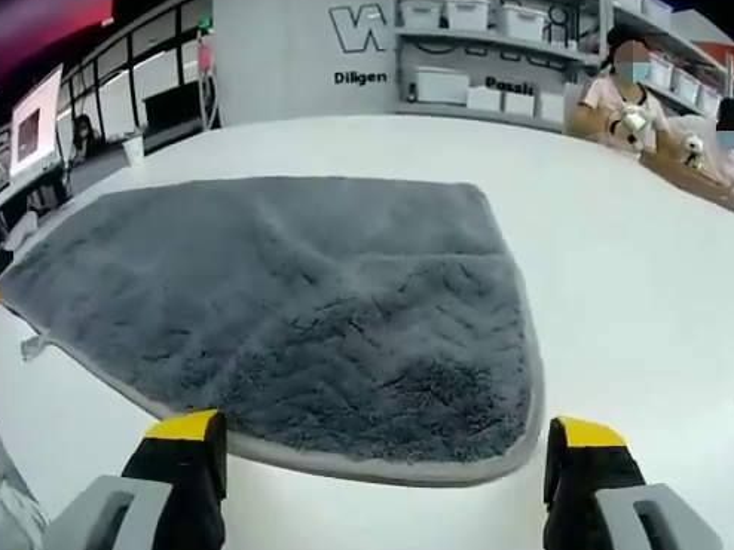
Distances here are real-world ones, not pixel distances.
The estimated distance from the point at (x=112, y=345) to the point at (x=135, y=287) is 2.6 inches.
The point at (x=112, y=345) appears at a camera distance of 6.0 inches.
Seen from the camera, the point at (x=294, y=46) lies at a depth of 86.8 inches.
